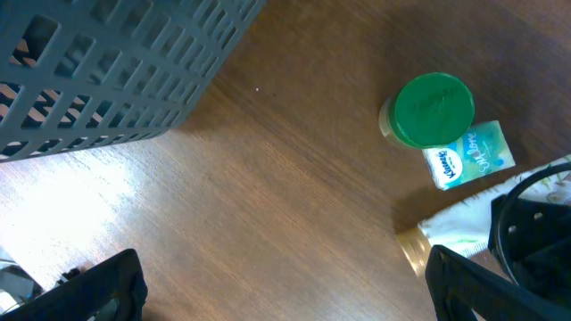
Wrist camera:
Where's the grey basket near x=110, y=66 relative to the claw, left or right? Left
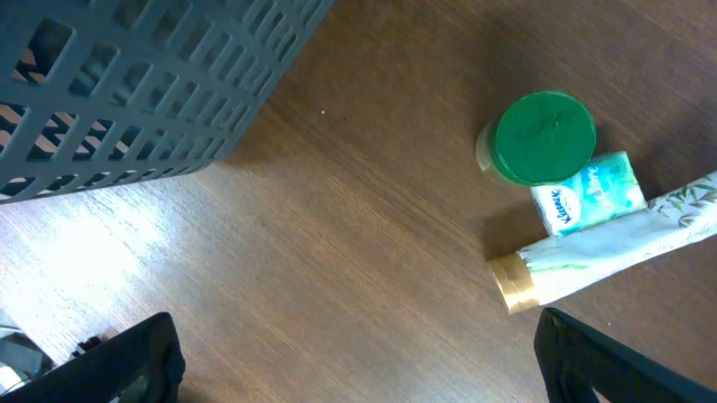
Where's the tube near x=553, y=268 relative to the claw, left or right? Right
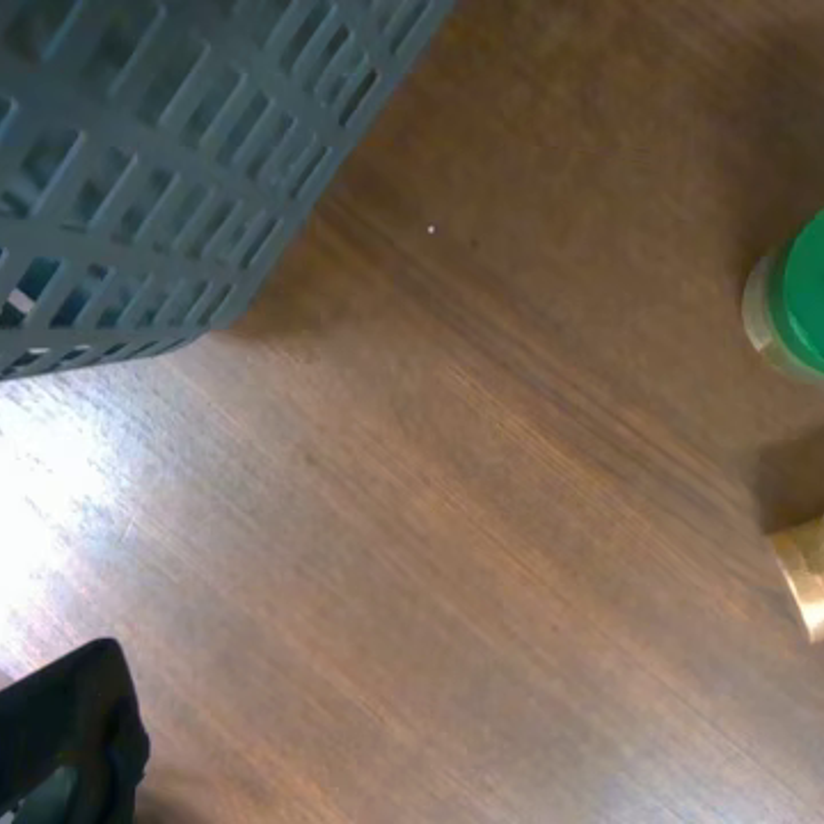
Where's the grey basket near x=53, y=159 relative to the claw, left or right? Left
